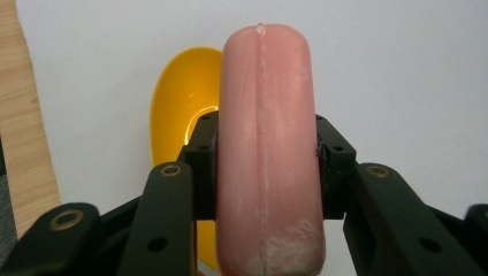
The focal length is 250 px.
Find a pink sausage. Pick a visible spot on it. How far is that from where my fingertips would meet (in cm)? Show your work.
Where the fingertips would meet: pixel (255, 127), depth ~ 10.8 cm
Pink sausage: pixel (269, 222), depth ~ 7.3 cm
Ahead = object depth - fingertip depth = 7.3 - 10.8 = -3.5 cm
Right of the fingertips ~ 0.3 cm
Down from the fingertips ~ 2.9 cm
Total distance = sqrt(ahead**2 + right**2 + down**2) = sqrt((-3.5)**2 + 0.3**2 + 2.9**2) = 4.6 cm
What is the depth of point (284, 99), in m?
0.083
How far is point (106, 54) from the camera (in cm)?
20.5
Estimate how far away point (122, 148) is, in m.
0.183
